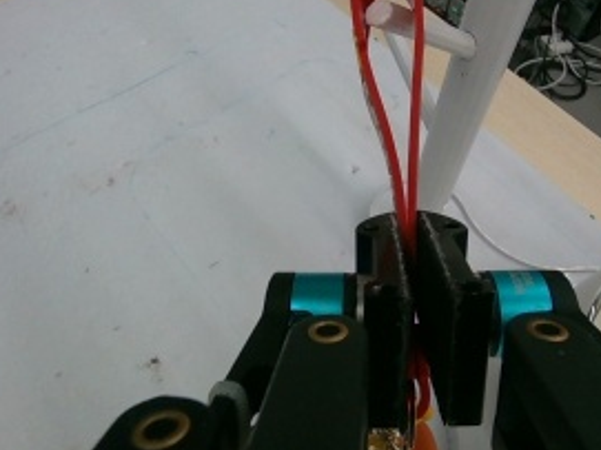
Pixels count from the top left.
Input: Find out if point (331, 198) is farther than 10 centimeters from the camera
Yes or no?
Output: yes
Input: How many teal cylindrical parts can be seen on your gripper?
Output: Two teal parts.
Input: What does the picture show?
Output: Your black gripper with teal parts is pinching a red cord that hangs over a peg on a white stand, above a whitish surface.
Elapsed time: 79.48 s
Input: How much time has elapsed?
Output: 79.48 s
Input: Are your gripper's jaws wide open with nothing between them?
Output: No, the jaws are closed around something.
